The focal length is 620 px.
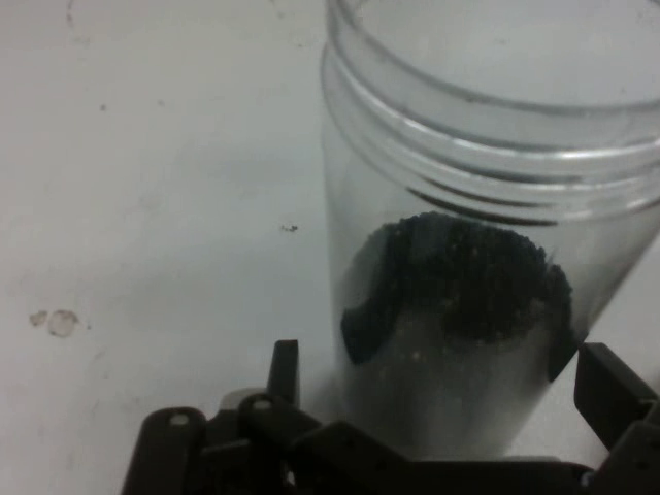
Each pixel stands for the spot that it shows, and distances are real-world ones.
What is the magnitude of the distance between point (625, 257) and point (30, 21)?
34.7cm

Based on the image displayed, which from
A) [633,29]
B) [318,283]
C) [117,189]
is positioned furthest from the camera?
[633,29]

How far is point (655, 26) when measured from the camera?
14.03 inches

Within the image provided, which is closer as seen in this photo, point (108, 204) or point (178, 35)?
point (108, 204)

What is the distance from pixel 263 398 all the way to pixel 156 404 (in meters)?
0.116

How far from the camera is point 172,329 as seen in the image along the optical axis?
0.839 ft

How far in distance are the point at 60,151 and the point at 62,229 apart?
50 mm

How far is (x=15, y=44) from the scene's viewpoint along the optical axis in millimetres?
358

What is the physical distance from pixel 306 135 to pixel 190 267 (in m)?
0.092

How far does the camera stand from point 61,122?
1.060ft

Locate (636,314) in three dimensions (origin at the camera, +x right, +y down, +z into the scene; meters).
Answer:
(0.124, 0.027, 0.255)

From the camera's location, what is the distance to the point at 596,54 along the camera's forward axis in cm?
34.3

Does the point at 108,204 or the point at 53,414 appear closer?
the point at 53,414

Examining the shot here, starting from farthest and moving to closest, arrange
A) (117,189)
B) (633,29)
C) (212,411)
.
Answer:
(633,29)
(117,189)
(212,411)

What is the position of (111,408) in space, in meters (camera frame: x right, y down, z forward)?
(-0.083, 0.061, 0.238)

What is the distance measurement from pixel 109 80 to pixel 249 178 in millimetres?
106

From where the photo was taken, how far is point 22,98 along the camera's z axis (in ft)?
1.094

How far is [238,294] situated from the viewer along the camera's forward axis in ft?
0.867

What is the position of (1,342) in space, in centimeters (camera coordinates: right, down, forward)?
(-13.3, 3.9, 25.4)

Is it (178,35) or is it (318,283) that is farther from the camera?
(178,35)

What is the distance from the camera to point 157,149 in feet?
1.022

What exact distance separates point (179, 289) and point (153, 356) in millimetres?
31

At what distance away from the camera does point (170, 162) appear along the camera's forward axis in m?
0.307
